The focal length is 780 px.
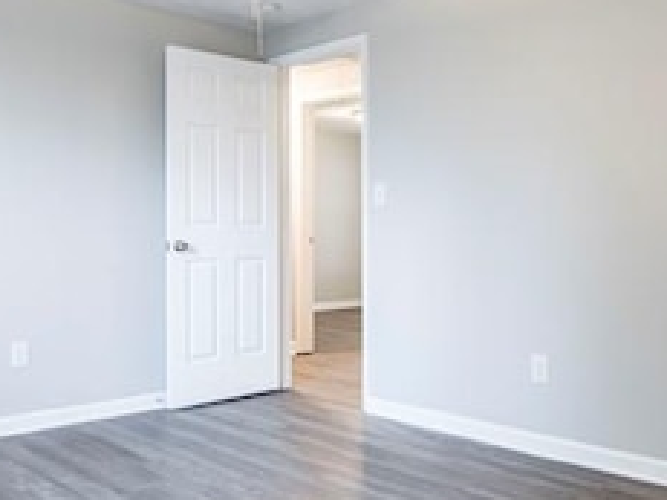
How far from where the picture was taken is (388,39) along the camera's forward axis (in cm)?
421

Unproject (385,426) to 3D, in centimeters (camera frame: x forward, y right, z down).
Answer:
(408, 29, 92)

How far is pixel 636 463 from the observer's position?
3.16 metres

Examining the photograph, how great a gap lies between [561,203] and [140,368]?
8.31 ft

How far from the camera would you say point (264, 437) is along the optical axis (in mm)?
3886

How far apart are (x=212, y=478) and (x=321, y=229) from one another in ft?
21.9

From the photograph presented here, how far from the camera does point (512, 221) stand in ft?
11.9

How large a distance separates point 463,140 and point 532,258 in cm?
72

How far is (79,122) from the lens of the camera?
427 cm

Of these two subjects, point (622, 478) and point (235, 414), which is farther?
point (235, 414)

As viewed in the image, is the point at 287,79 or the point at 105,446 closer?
the point at 105,446

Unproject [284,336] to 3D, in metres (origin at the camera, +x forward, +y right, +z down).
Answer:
(5.00, -0.29, 0.55)

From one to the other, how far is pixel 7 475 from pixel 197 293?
152 cm

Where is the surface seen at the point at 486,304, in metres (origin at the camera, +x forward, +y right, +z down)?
(3.75, 0.76, 0.26)

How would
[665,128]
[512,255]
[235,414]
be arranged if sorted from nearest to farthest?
1. [665,128]
2. [512,255]
3. [235,414]

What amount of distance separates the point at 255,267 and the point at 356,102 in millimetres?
3096

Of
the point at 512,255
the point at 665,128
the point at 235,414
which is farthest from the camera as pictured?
the point at 235,414

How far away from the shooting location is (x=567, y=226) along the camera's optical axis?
133 inches

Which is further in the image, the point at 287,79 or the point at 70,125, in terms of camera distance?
the point at 287,79

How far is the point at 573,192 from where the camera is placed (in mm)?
3362

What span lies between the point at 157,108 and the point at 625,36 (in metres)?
2.63

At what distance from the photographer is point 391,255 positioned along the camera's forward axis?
4248 mm

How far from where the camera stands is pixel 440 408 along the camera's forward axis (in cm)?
399
